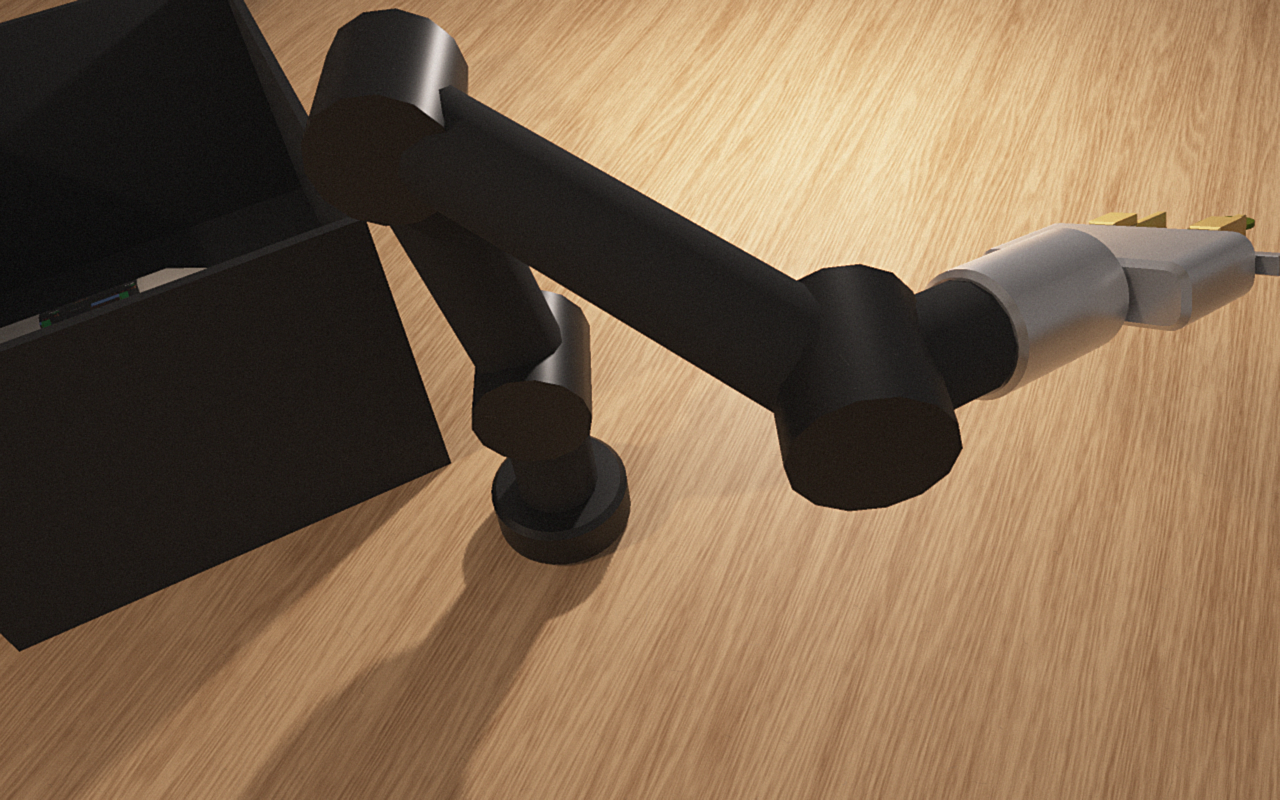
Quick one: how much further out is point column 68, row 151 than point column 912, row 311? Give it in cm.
45.5 cm
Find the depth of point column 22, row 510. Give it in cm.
61.5 cm
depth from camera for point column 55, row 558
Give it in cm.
64.9 cm
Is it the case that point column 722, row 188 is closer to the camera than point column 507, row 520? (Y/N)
N
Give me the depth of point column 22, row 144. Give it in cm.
86.3 cm
